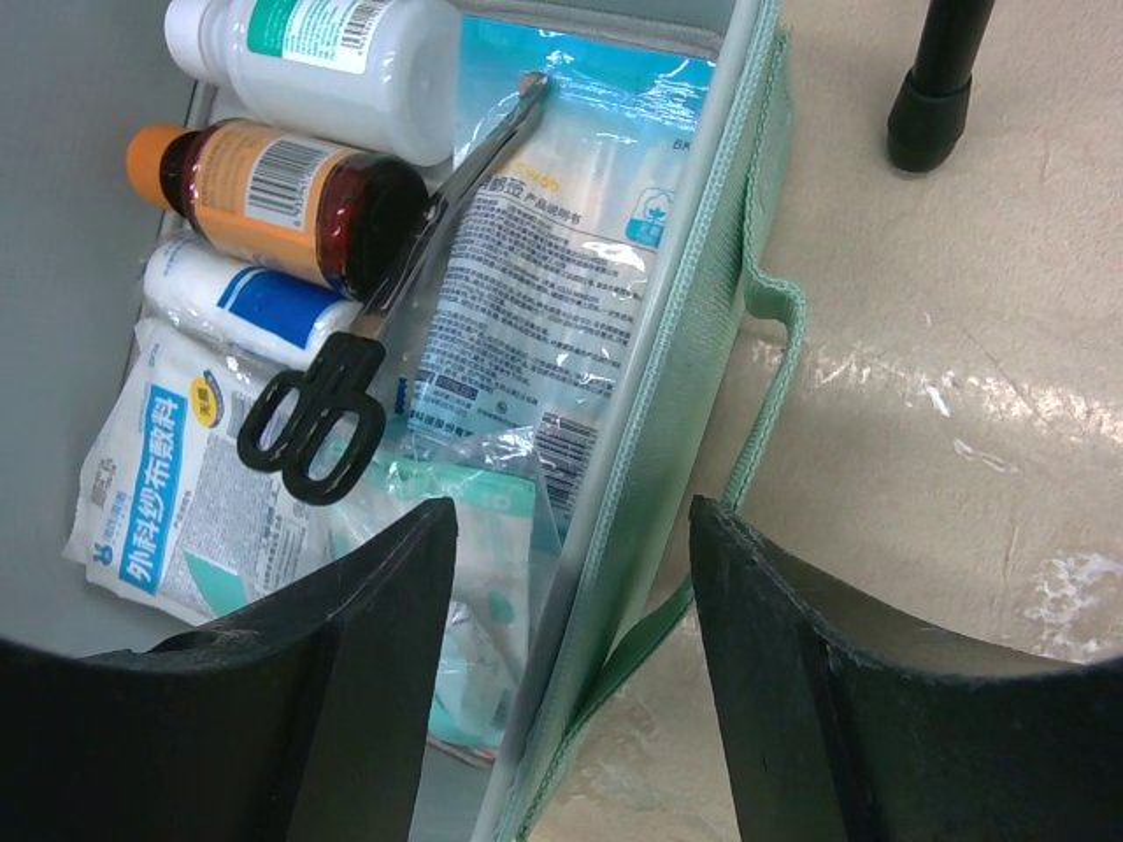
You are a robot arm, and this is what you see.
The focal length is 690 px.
camera-to-white bottle located at <348, 71> distance - 189 millimeters
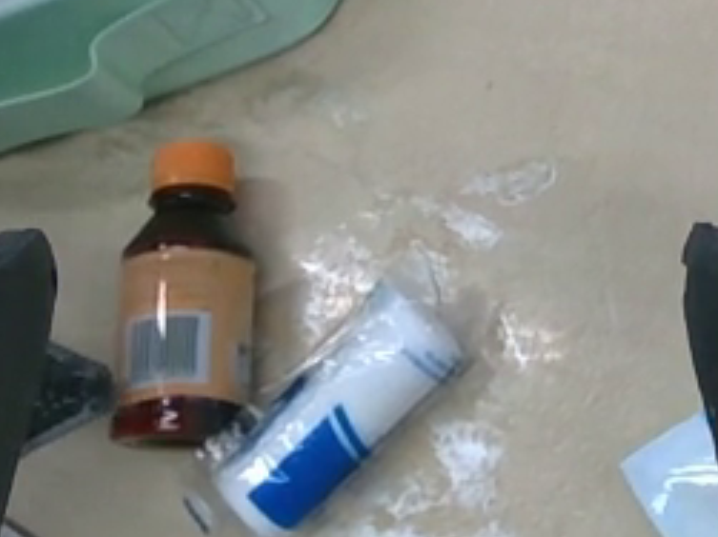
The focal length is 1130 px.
camera-to-brown bottle distance - 358 millimeters
